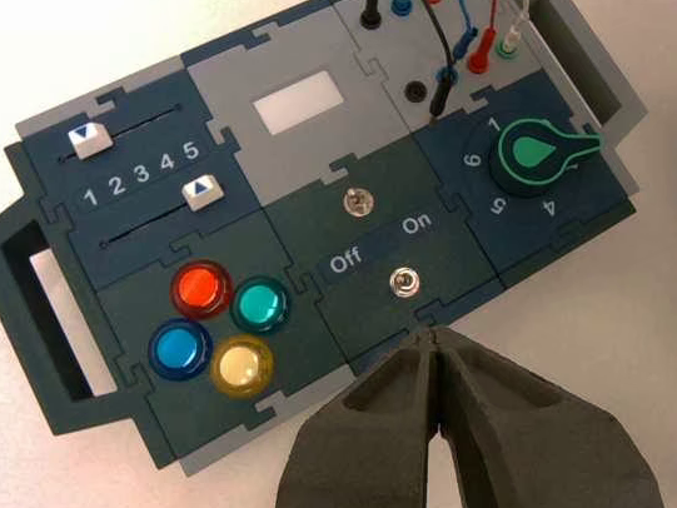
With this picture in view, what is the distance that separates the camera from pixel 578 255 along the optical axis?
396 mm

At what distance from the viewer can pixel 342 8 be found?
345 millimetres

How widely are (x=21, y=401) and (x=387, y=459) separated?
0.349 m

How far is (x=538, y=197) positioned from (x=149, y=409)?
0.817 feet

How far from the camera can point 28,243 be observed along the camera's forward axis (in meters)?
0.330

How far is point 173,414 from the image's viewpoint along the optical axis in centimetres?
29.4

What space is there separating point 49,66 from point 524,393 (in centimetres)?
42.2

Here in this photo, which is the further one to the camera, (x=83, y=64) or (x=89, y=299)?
(x=83, y=64)

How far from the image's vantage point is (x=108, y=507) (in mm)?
342

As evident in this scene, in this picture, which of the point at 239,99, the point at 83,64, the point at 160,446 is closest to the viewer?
the point at 160,446

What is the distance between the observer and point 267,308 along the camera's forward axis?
29.6 cm

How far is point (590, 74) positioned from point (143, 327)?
1.043 ft

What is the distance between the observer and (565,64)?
1.183 feet

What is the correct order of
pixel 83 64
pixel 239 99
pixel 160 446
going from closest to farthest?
pixel 160 446 < pixel 239 99 < pixel 83 64

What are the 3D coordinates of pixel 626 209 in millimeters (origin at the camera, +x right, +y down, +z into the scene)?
(178, -28, 318)

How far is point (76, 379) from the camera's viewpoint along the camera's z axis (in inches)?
12.42

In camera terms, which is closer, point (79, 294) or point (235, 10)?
point (79, 294)

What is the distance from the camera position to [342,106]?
33.1 centimetres

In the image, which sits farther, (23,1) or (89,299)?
(23,1)

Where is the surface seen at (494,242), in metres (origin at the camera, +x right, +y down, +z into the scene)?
(0.093, -0.007, 0.312)

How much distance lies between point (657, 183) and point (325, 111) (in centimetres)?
27.4

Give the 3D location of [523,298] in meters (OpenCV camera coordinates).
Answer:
(0.138, 0.033, 0.389)

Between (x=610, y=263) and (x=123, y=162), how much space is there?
343 millimetres
